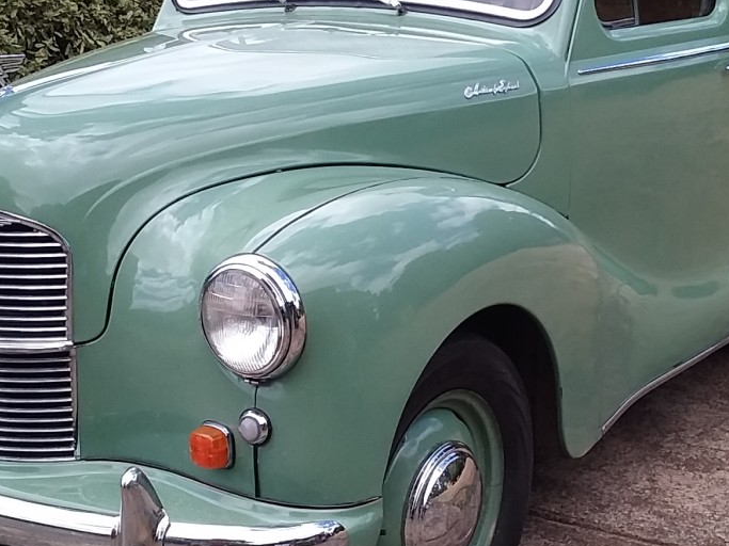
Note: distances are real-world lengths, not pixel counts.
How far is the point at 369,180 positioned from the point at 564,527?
128 centimetres

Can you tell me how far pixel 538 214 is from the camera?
3147 mm

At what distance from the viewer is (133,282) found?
8.78 ft

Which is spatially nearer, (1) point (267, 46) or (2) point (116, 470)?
(2) point (116, 470)

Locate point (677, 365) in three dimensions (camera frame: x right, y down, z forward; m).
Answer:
(0.90, 0.26, 3.88)

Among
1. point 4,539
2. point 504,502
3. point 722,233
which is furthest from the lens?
point 722,233

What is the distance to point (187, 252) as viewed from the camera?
265cm

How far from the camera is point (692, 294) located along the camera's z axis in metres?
3.94

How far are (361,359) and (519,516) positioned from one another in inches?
31.7

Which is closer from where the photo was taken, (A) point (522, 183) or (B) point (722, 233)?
(A) point (522, 183)

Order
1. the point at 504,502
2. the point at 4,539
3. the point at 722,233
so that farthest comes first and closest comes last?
1. the point at 722,233
2. the point at 504,502
3. the point at 4,539

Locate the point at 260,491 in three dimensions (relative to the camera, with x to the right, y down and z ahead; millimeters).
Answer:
(-192, 406, 2549)

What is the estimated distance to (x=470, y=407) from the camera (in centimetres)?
298

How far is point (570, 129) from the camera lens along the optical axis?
347 centimetres

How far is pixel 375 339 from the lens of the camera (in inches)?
101

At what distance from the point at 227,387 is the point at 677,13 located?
2.05 m

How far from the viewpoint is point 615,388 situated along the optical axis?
135 inches

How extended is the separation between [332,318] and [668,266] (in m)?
1.64

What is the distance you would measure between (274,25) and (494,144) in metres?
0.80

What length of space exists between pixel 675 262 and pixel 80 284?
1.89m

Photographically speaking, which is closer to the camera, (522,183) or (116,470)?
(116,470)

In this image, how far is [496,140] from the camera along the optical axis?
3.29 meters

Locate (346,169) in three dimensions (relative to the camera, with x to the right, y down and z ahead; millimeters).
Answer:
(-39, -229, 3000)
